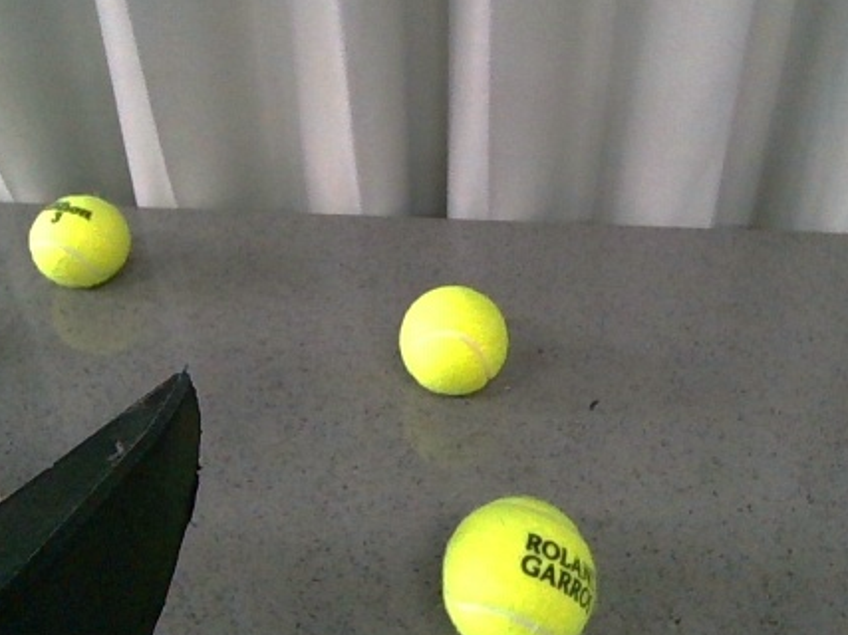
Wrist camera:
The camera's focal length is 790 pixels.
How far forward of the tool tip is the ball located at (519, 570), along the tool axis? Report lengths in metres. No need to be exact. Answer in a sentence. Ignoring sideways offset, the ball located at (519, 570) is ahead of the fingertips along the gripper's pointing direction by 0.14m.
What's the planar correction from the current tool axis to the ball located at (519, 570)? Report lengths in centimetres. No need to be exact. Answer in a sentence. To line the gripper up with the ball located at (519, 570) in its own frame, it should move 2cm right and 22cm down.
